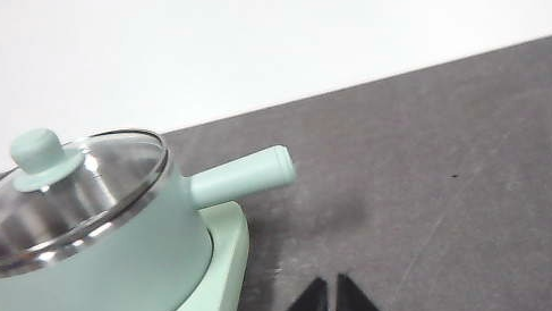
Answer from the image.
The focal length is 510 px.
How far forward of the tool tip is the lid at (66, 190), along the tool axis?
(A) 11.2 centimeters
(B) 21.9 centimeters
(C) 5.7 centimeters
(B) 21.9 centimeters
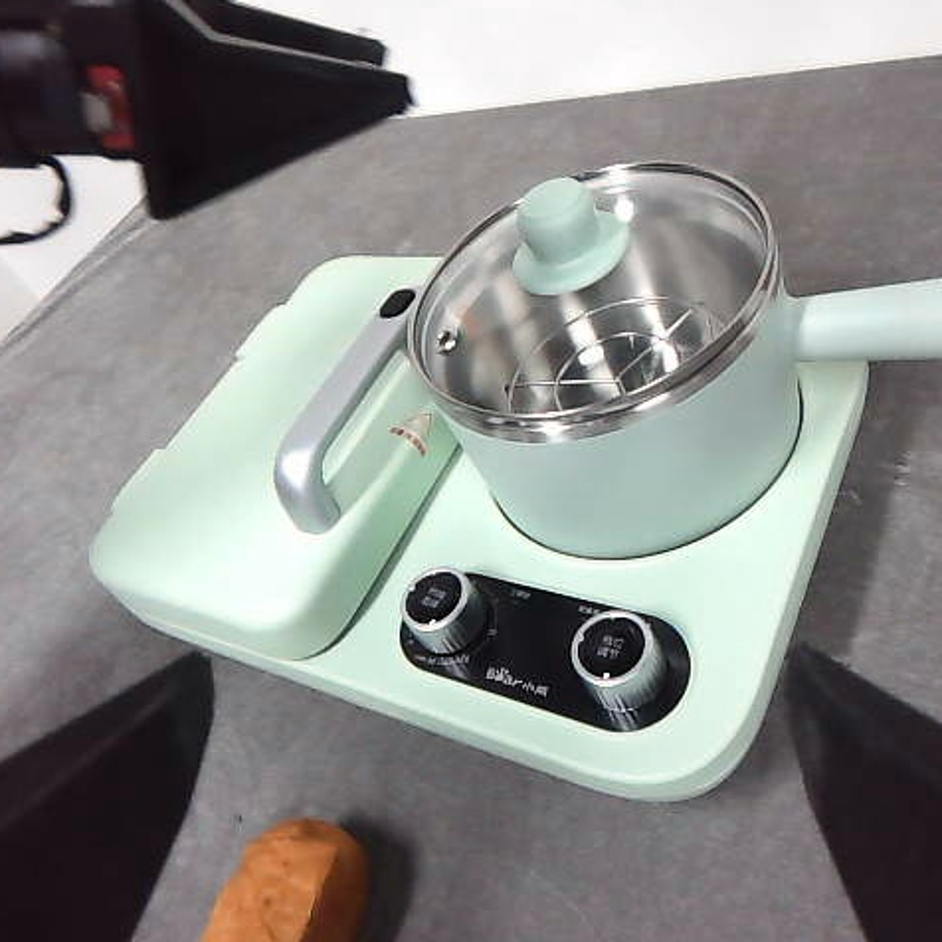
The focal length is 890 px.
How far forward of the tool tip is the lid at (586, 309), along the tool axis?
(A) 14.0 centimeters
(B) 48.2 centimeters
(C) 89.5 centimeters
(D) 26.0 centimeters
(D) 26.0 centimeters
